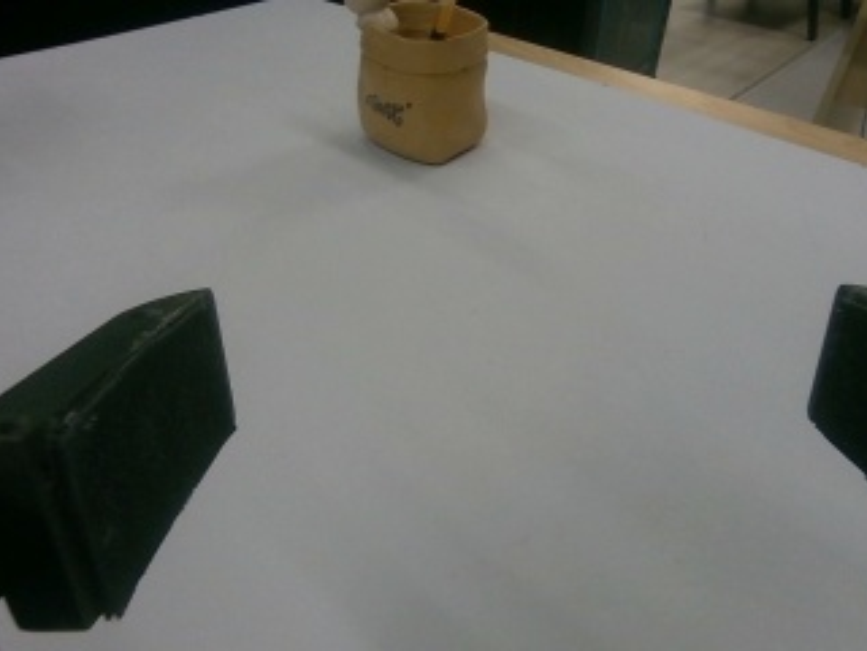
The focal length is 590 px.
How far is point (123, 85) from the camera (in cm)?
46.7
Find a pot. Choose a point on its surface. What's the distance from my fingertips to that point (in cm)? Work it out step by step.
Where the fingertips would meet: pixel (525, 359), depth ≈ 11.2 cm
Pot: pixel (426, 93), depth ≈ 34.5 cm
Ahead = object depth − fingertip depth = 34.5 − 11.2 = 23.3 cm
Right of the fingertips ≈ -3.9 cm
Down from the fingertips ≈ -14.2 cm
Distance = √(ahead² + right² + down²) = √(23.3² + (-3.9)² + (-14.2)²) = 27.6 cm
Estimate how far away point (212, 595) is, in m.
0.176
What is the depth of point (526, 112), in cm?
44.4
